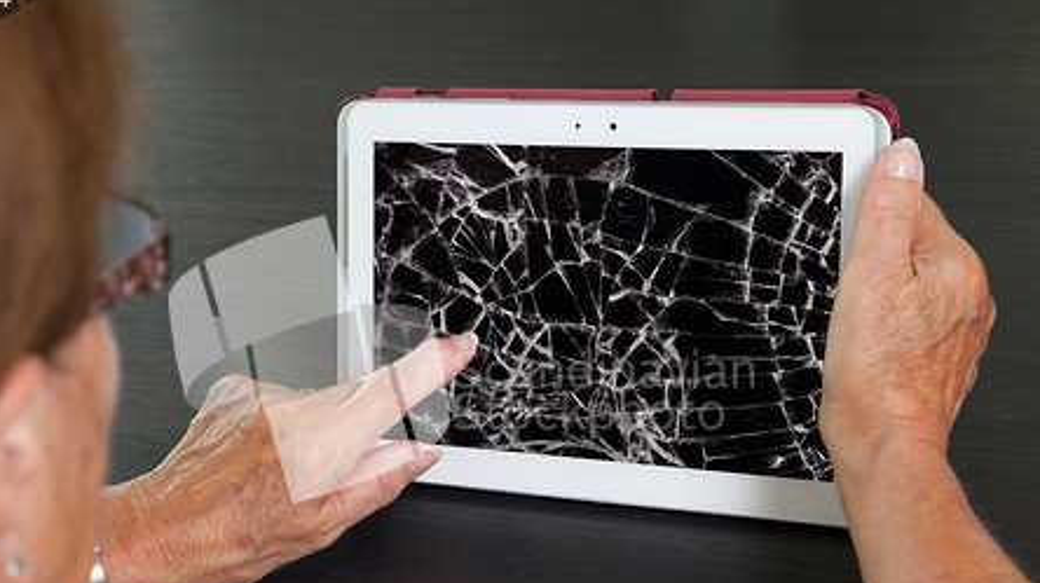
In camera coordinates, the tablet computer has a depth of 26.0 inches.
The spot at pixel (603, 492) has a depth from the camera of 26.4 inches.
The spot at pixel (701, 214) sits 25.3 inches from the camera.
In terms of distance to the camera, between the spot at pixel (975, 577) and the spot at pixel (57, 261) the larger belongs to the spot at pixel (975, 577).
